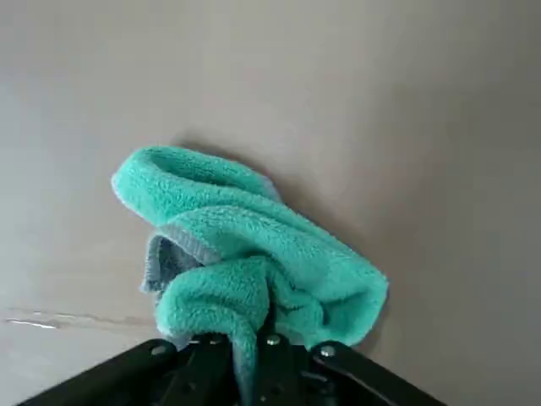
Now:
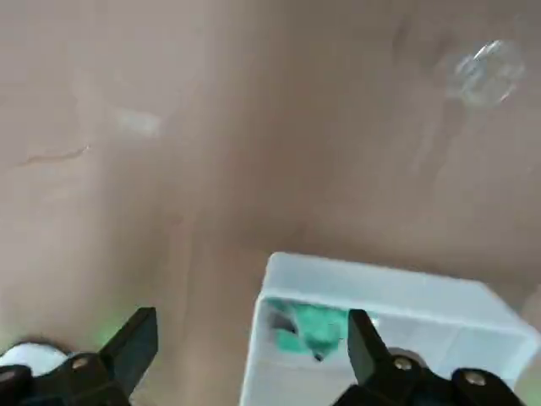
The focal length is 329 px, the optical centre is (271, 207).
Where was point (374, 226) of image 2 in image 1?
out of view
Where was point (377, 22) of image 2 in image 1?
out of view
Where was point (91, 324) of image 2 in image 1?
out of view
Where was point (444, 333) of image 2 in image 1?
out of view
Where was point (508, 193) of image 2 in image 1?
out of view
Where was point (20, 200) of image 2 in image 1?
[45, 371]
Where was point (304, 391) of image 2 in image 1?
out of view
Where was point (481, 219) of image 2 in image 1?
out of view
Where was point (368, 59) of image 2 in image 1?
out of view
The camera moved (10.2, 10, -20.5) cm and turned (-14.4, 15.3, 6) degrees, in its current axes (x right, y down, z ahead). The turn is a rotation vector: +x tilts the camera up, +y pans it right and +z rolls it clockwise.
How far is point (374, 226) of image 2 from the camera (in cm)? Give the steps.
Match in image 1: out of view, so can't triangulate
Depth by eye ≈ 42.5 cm
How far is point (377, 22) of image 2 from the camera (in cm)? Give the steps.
Match in image 1: out of view, so can't triangulate
Depth by eye ≈ 32.2 cm
